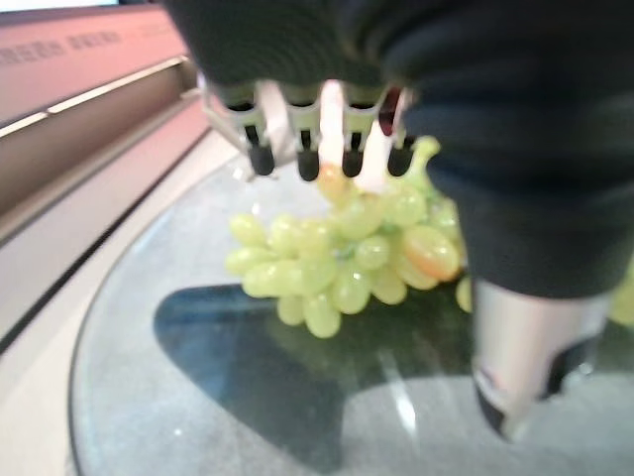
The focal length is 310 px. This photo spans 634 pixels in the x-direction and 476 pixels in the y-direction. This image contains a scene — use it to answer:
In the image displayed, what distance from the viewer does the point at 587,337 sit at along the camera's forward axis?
62mm

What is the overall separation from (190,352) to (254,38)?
167mm

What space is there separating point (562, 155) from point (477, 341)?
0.046m

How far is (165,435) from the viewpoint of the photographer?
145mm

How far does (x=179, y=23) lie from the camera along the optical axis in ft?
0.219

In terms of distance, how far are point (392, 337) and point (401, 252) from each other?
0.147 feet

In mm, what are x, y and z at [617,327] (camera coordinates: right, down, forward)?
(137, 35, 145)

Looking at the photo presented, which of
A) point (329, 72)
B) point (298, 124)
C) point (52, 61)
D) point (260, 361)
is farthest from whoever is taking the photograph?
point (52, 61)

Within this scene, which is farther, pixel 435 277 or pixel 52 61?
pixel 52 61

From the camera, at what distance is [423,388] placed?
0.454 ft

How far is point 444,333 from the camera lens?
6.16 inches

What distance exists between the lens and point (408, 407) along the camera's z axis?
0.134 metres

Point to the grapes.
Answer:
[348, 258]

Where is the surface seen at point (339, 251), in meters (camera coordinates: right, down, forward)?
(0.007, -0.001, 0.154)

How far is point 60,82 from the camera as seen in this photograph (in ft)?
3.658

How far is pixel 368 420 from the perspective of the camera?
13.2cm

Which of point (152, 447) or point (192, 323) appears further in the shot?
point (192, 323)

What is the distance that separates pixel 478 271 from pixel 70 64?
64.59 inches
